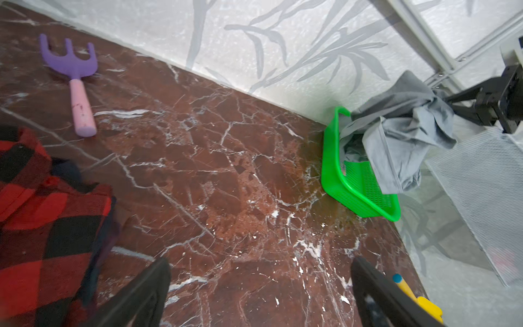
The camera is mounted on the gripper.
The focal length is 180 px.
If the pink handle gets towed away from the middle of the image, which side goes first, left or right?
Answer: left
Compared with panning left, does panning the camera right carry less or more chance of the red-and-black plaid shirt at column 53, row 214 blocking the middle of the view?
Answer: less
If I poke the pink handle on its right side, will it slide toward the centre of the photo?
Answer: no
